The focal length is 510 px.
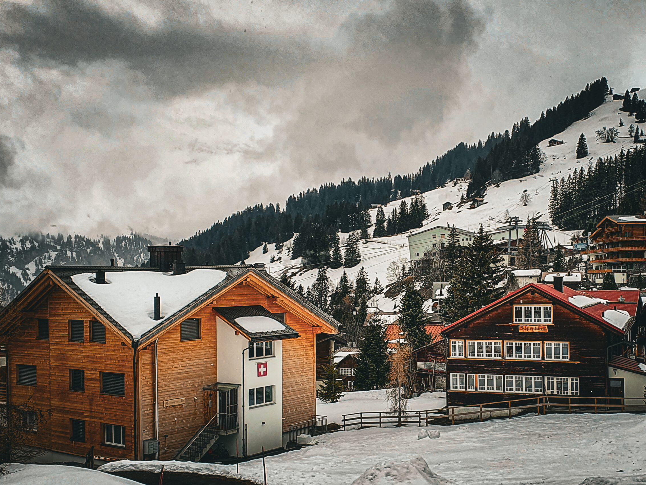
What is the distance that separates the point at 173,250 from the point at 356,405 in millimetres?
23057

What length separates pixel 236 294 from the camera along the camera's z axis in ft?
86.2

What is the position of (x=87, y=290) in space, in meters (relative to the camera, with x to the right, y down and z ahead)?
(-10.86, 2.21, 23.91)

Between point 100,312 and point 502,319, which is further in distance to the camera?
point 502,319

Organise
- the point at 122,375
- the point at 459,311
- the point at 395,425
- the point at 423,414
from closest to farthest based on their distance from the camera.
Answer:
1. the point at 122,375
2. the point at 395,425
3. the point at 423,414
4. the point at 459,311

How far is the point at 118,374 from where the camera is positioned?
22728 millimetres

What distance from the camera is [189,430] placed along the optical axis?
77.1 ft

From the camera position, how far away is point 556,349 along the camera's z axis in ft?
111

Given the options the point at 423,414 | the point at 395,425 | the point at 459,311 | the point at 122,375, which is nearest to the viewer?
the point at 122,375

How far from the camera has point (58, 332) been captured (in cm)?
2513

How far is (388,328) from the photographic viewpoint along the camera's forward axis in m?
76.9

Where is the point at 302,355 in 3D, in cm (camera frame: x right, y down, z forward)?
(-112, 626, 2828)

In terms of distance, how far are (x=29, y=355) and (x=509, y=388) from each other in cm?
2921

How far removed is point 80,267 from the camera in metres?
26.2

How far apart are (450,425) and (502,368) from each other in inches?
300

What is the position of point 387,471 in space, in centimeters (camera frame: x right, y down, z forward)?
(159, 562, 1250)

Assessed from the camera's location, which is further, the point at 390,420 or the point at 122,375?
the point at 390,420

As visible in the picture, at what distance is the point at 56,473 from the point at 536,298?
29.9 metres

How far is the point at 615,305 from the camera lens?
4346cm

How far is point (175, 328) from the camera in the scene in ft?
77.6

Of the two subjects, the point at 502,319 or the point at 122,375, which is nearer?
the point at 122,375

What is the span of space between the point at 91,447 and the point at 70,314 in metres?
6.32

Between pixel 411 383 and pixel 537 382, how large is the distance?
17.8 metres
